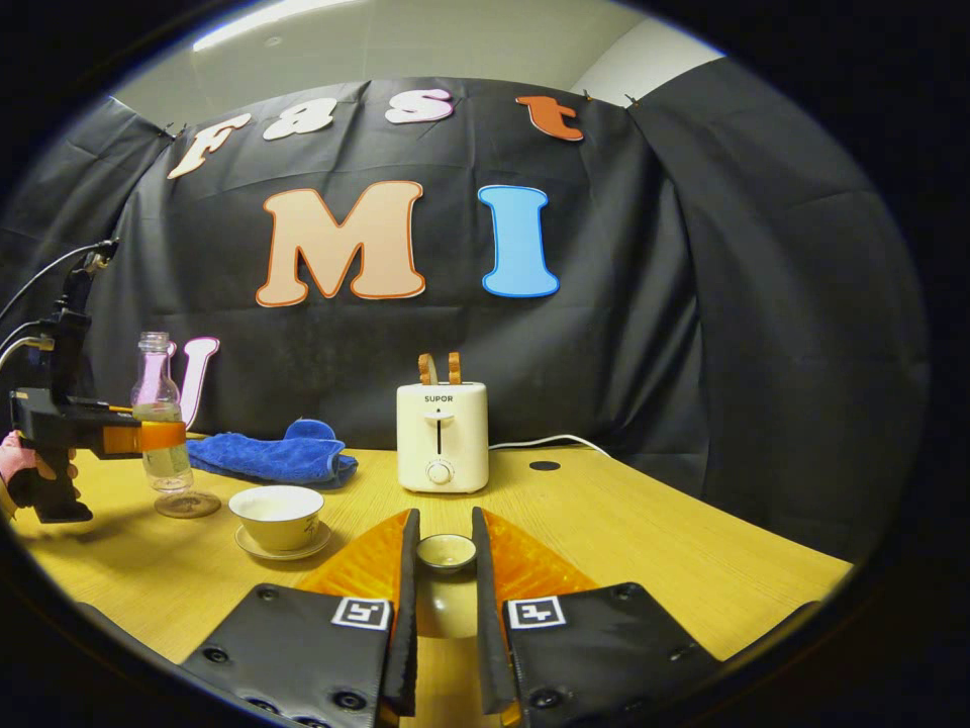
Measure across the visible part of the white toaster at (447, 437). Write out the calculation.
True size ~ 12.8 cm
Edge pixels: (397, 437), (487, 437)
Apparent size = 487 - 397 = 90 px
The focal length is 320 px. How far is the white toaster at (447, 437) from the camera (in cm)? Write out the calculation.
Depth = focal length * true size / apparent size = 320 * 12.8 / 90 = 45.5 cm
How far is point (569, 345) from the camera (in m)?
0.656
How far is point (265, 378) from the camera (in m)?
0.687
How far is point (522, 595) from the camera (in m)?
0.072
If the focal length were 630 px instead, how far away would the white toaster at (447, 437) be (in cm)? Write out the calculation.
Depth = focal length * true size / apparent size = 630 * 12.8 / 90 = 89.6 cm
